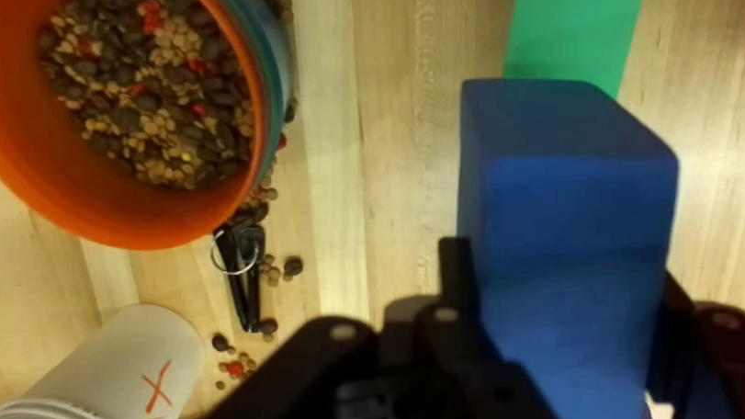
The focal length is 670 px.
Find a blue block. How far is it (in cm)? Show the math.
Location: (570, 171)
Edges: (474, 257), (664, 263)
Size in pixels = sqrt((664 - 474)^2 + (263 - 257)^2) = 190 px
True size ≈ 3.6 cm
Depth = focal length * true size / size in pixels = 670 * 3.6 / 190 = 12.7 cm
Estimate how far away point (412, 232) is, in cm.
33.1
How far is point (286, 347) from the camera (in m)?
0.113
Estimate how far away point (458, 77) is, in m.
0.292
